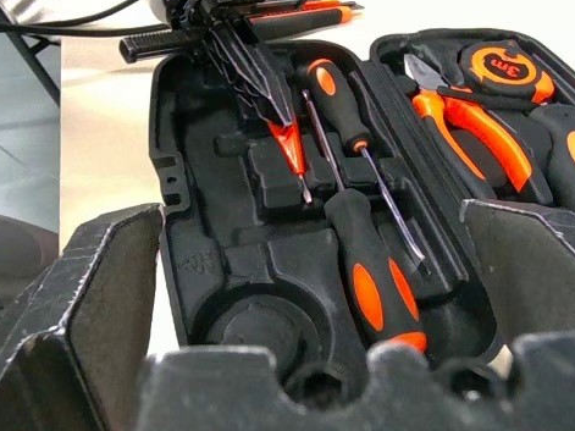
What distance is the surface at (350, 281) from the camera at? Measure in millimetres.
That's 228 millimetres.

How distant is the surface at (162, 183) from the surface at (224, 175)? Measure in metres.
They're about 0.040 metres apart.

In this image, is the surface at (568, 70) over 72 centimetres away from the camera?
No

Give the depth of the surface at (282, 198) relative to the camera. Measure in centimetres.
Its depth is about 25.8 centimetres.

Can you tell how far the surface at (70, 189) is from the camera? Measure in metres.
Maybe 0.266 metres.

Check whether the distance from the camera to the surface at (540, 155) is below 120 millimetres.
No

